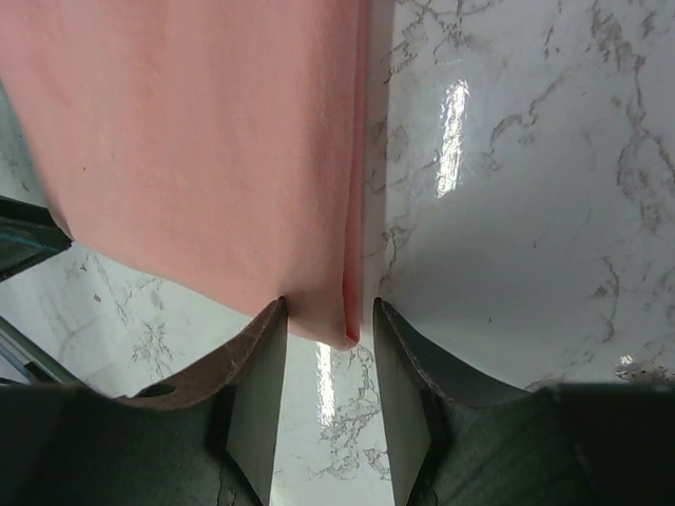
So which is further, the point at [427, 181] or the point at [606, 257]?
point at [427, 181]

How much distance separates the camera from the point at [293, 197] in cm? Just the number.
13.6

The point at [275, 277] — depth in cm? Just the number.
15.7

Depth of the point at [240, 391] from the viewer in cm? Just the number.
7.7

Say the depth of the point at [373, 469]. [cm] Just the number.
19.0

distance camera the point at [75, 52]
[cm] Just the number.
17.9

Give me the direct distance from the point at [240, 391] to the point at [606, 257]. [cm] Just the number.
9.3

